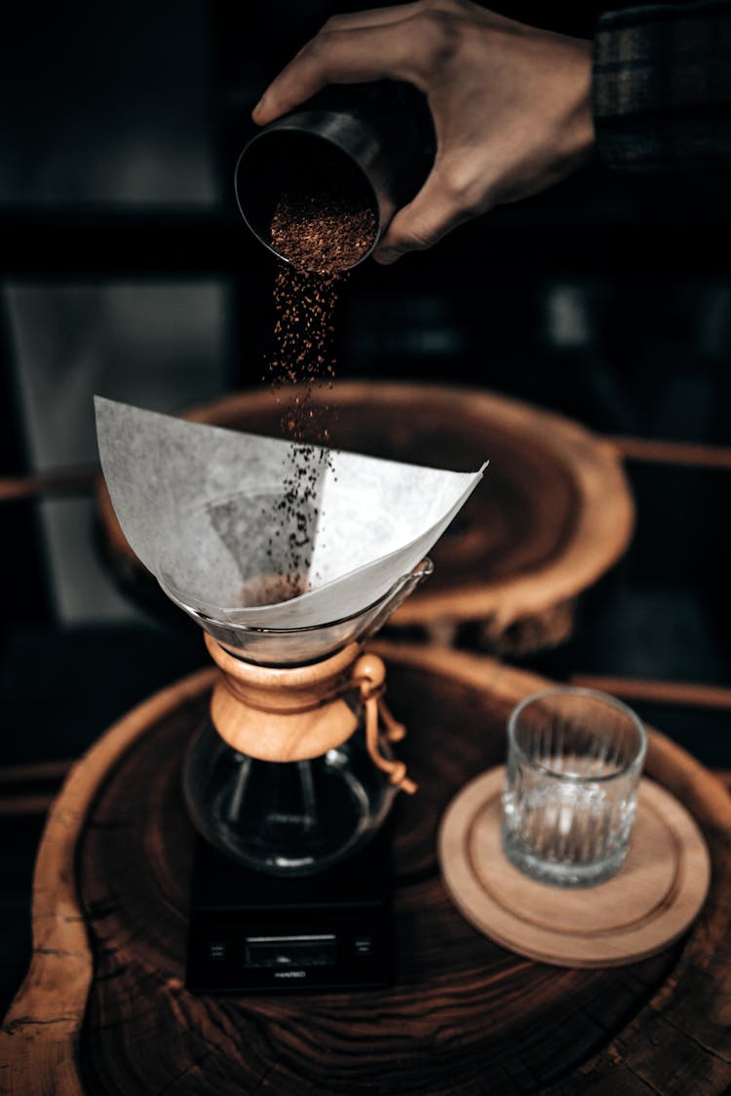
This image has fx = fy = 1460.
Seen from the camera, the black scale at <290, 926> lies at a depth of 0.753 m.
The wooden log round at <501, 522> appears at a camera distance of 1.159 m.
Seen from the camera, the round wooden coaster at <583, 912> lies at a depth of 0.779 m.
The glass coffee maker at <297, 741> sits 0.767 m from the camera.
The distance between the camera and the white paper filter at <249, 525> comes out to 0.836 m.
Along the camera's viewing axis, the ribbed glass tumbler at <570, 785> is 0.764 m out.
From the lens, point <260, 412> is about 1.284 m away.
